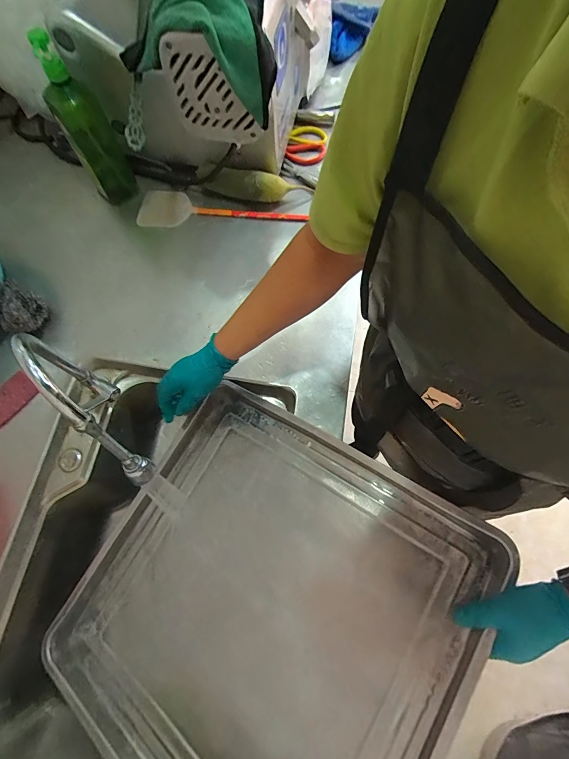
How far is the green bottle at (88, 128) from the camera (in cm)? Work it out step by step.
Edge pixels: (28, 31), (129, 199)
Physical size: about 36.8 cm
Size in pixels = sqrt((129 - 28)^2 + (199 - 31)^2) = 196 px
Focal length: about 350 px
Distance = focal length * physical size / size in pixels = 350 * 36.8 / 196 = 65.7 cm
